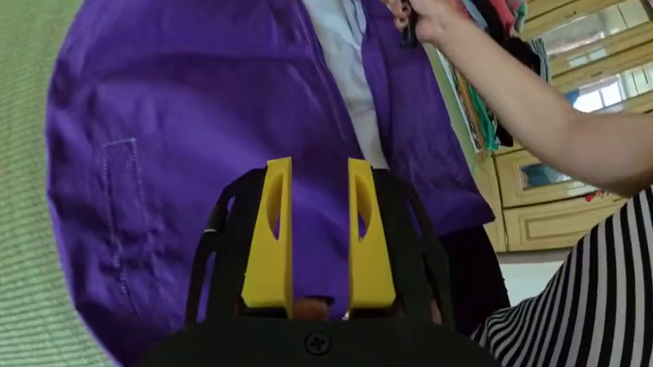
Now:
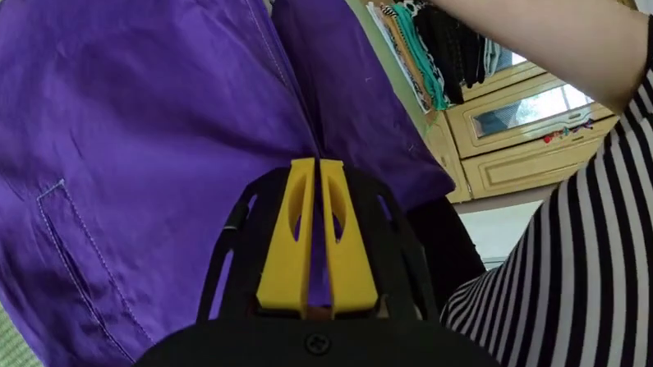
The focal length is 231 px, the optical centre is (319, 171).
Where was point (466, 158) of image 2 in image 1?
[508, 207]
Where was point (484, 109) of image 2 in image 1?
[532, 161]
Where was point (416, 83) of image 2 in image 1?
[471, 122]
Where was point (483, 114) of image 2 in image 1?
[530, 166]
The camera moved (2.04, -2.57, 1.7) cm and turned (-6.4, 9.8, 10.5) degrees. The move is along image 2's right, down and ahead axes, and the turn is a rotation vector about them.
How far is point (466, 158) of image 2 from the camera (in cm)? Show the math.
Match in image 1: (508, 207)
Lens distortion: too large to triangulate
Depth ≈ 137.5 cm
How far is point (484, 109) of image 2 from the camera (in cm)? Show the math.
Match in image 1: (532, 161)
Lens distortion: too large to triangulate
Depth ≈ 119.3 cm
